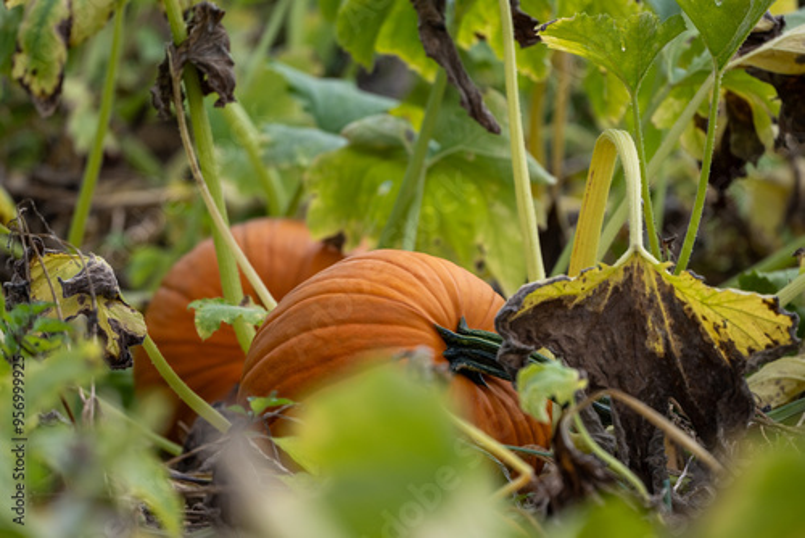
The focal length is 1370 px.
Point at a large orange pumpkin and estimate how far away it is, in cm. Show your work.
Location: (383, 327)
Endpoints: (268, 318), (548, 427)
Size in the image = sqrt((548 - 268)^2 + (427 - 318)^2) = 300 px
Real size ≈ 24.6 cm
Distance from the camera = focal length * real size / size in the image = 1370 * 24.6 / 300 = 112.3 cm
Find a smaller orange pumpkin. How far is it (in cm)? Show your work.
Location: (203, 281)
Endpoints: (142, 392), (298, 223)
Size in the image = sqrt((298 - 142)^2 + (392 - 223)^2) = 230 px
Real size ≈ 24.9 cm
Distance from the camera = focal length * real size / size in the image = 1370 * 24.9 / 230 = 148.3 cm
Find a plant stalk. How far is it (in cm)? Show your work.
Location: (216, 211)
Endpoints: (171, 60), (251, 337)
Size in the image = sqrt((251 - 171)^2 + (337 - 60)^2) = 288 px
Real size ≈ 26.7 cm
Distance from the camera = focal length * real size / size in the image = 1370 * 26.7 / 288 = 127.0 cm
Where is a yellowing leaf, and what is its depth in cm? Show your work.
Location: (651, 345)
Endpoints: (499, 313), (786, 348)
Size in the image = sqrt((786 - 499)^2 + (348 - 313)^2) = 289 px
Real size ≈ 21.1 cm
Distance from the camera = focal length * real size / size in the image = 1370 * 21.1 / 289 = 100.0 cm
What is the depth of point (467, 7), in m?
1.46
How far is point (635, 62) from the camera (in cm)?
108.5
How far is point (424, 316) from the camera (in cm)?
111.8
